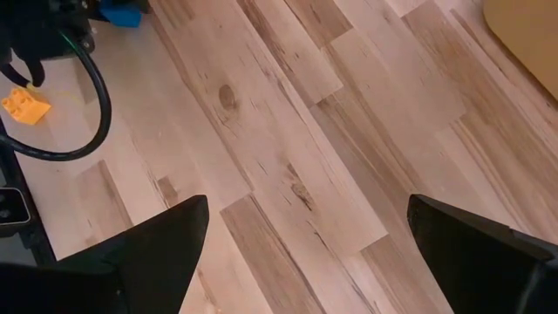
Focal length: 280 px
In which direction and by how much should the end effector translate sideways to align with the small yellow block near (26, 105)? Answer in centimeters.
Around 30.4 centimeters to the left.
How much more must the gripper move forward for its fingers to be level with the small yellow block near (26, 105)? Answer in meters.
0.222 meters more.
